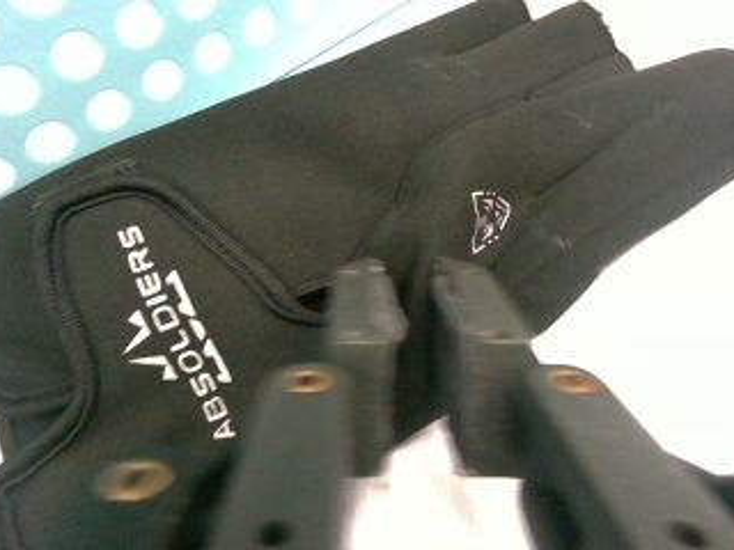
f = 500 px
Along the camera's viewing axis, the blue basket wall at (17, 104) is 10.3 centimetres out.
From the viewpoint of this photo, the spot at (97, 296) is 8.8 centimetres away.
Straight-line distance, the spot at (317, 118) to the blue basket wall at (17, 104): 6.3 centimetres.
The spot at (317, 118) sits 11.0 centimetres from the camera.
